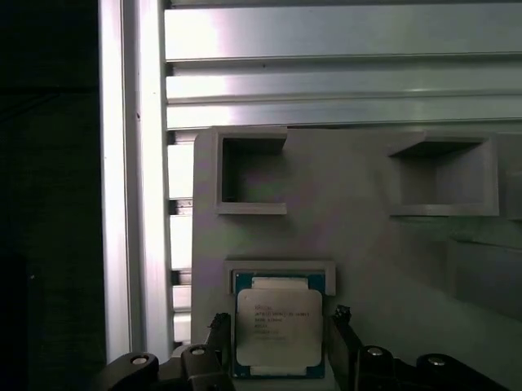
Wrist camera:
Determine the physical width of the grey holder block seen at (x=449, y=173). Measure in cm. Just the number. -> 4.8
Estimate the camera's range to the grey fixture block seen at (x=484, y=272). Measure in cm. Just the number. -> 15.3
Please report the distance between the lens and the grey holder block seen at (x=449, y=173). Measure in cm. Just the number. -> 16.7
